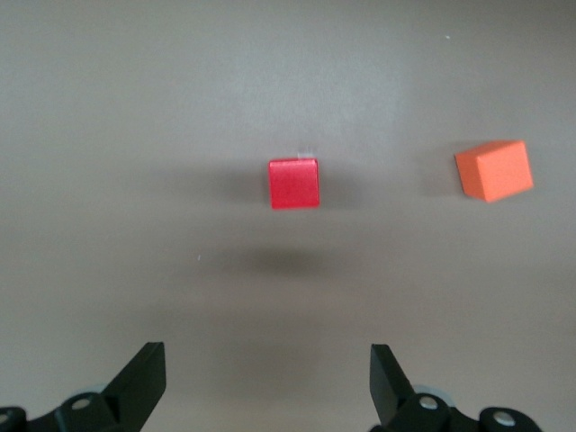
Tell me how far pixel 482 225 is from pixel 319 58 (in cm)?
27.2

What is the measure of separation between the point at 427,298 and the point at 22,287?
0.506m

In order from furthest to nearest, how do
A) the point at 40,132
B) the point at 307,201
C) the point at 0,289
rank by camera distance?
the point at 0,289 > the point at 40,132 > the point at 307,201

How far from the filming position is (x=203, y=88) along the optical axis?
378 mm

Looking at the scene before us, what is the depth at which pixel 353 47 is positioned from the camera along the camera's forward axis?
14.51 inches

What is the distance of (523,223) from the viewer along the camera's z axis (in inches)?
16.35

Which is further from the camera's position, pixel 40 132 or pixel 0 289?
pixel 0 289

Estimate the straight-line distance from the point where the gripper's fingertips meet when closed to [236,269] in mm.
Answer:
268

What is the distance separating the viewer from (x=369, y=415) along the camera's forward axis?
1.563 ft

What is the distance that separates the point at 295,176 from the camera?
35.0 cm

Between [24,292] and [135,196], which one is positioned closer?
[135,196]

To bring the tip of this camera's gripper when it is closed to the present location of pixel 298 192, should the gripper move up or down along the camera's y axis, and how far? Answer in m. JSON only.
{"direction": "up", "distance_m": 0.090}

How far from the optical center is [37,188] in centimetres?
40.2

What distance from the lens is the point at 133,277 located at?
428mm

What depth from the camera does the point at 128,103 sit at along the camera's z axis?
1.248 ft

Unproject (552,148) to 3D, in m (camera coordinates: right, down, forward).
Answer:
(0.298, -0.082, 0.395)

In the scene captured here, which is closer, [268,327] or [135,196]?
[135,196]

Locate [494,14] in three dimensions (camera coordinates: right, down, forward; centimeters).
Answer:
(21.4, -21.5, 36.2)

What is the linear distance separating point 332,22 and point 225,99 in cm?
13.9

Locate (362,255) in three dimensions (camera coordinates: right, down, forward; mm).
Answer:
(87, 43, 423)

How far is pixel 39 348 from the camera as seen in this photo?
1.478ft

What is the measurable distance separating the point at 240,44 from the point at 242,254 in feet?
0.767

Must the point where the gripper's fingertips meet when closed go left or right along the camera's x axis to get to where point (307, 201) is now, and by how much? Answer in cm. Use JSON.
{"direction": "right", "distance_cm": 2.7}

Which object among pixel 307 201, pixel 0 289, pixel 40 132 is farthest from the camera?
pixel 0 289

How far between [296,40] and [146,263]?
0.309 m

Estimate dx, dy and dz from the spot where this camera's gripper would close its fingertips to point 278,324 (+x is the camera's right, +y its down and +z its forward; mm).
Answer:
(-5, 71, 279)

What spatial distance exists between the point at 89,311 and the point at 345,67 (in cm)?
42.5
